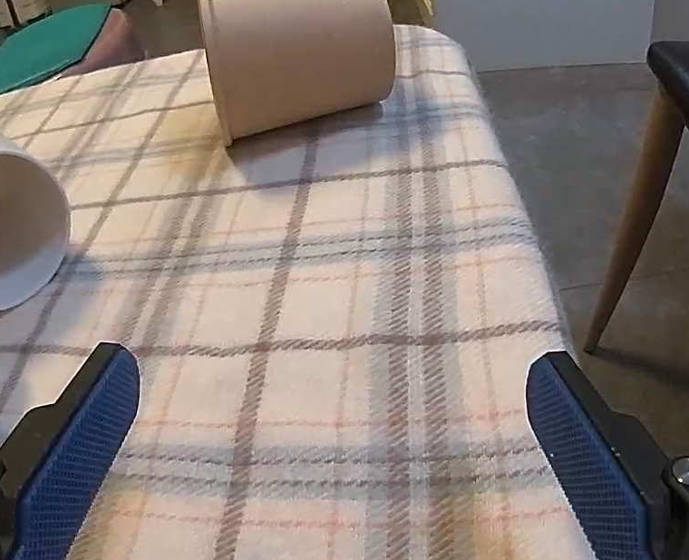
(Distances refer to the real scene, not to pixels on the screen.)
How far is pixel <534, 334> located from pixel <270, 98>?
approx. 6.1 in
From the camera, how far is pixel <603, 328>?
approx. 28.2 in
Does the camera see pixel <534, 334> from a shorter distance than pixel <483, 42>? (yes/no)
yes
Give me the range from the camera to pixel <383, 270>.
approx. 8.0 in
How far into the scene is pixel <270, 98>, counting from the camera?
approx. 9.6 in
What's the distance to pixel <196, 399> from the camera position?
approx. 6.9 in
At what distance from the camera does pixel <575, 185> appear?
approx. 39.8 in
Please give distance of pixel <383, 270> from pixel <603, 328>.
approx. 24.4 in
